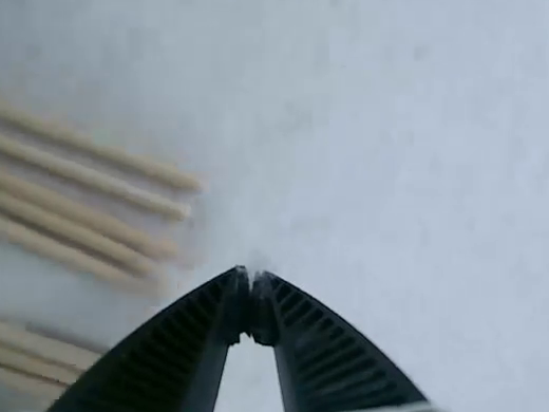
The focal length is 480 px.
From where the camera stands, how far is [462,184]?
0.187 meters

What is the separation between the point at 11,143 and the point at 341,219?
0.109 m

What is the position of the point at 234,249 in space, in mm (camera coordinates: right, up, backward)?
(-13, -15, -160)

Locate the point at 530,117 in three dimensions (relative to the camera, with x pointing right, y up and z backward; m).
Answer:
(0.101, 0.035, -0.195)

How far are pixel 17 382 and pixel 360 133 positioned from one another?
0.452 ft

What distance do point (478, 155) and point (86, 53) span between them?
0.145 meters

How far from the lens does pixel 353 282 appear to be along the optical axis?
17.3 cm

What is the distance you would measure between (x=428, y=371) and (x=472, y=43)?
124 millimetres

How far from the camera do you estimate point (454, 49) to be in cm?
18.3

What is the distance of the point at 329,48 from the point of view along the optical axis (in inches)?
6.61

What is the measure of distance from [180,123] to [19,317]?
76 mm

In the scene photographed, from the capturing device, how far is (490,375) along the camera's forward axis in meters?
0.191

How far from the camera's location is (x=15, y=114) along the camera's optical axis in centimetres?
14.0

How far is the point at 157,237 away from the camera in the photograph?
0.149 meters

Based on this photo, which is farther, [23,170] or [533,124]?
[533,124]

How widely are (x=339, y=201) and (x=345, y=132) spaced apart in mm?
24

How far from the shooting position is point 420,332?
18.0 cm

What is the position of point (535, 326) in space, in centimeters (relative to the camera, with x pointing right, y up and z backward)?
(10.5, -4.9, -19.9)

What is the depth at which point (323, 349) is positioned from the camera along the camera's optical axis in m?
0.097
